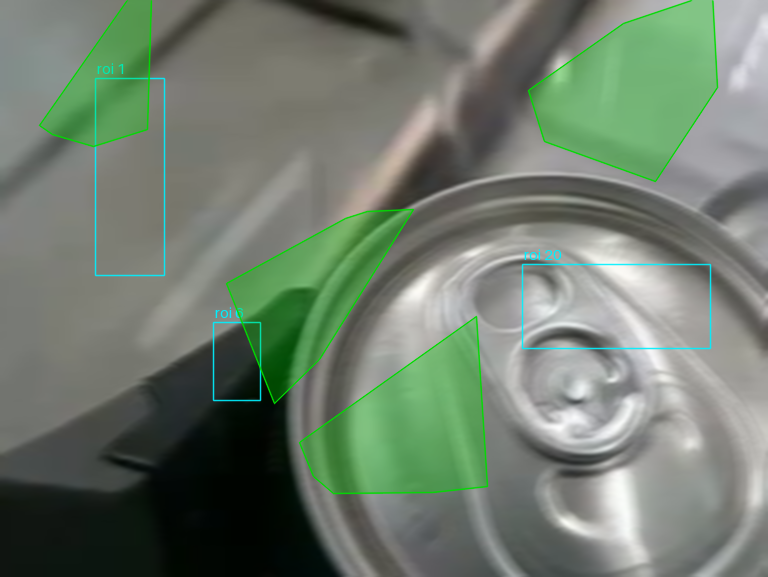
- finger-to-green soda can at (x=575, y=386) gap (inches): 1.2
